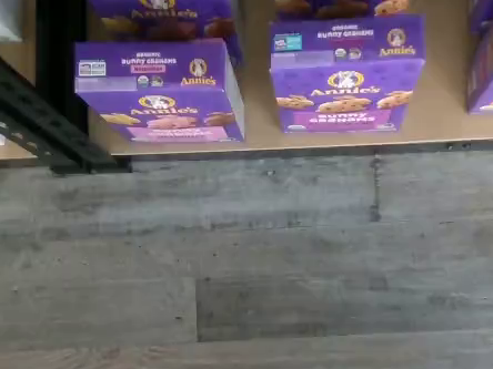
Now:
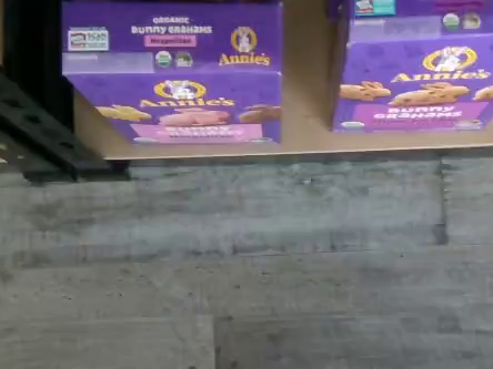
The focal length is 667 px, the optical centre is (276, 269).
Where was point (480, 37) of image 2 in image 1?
[361, 64]
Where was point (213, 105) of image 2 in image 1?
[183, 113]
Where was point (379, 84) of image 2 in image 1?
[303, 97]
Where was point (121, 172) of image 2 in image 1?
[125, 165]
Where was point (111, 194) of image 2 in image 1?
[117, 183]
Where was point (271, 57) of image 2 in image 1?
[217, 79]
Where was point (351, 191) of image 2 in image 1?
[304, 180]
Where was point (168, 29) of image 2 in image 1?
[146, 60]
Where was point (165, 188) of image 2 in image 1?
[159, 178]
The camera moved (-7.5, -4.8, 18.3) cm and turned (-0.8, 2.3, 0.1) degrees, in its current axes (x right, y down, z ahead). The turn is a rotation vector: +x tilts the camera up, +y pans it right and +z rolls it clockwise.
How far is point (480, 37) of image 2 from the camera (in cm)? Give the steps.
Same point in image 1: (361, 64)
Lens distortion: small
Corrected for the turn = (361, 64) rotated by (0.8, -2.3, -0.1) degrees = (334, 55)
Parallax in x = 334 - 480 = -146 px
Pixels from centre = 334 - 276 = 58 px
Depth = (focal length * move right - pixels from centre * move ahead) / parallax = (667 * (-7.5) - 58 * 18.3) / (-146) = (-5002.5 - 1061.4) / (-146) = -6063.9 / (-146) = 41.5 cm
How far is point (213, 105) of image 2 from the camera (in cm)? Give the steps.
Same point in image 1: (183, 113)
Lens distortion: small
Corrected for the turn = (183, 113) rotated by (0.8, -2.3, -0.1) degrees = (155, 102)
Parallax in x = 155 - 213 = -58 px
Pixels from centre = 155 - 276 = -121 px
Depth = (focal length * move right - pixels from centre * move ahead) / parallax = (667 * (-7.5) - (-121) * 18.3) / (-58) = (-5002.5 - (-2214.3)) / (-58) = -2788.2 / (-58) = 48.1 cm
